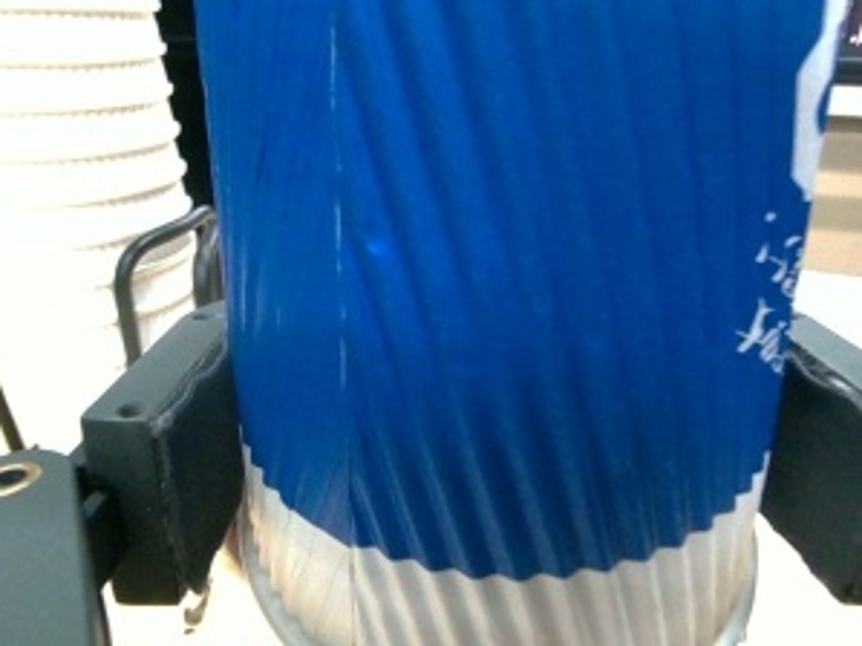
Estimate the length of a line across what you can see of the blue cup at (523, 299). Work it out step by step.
True size: about 5.5 cm
Endpoints: (229, 299), (791, 299)
Apparent size = 791 - 229 = 562 px
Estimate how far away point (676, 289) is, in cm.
5.3
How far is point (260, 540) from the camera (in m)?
0.074
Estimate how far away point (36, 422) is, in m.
0.337
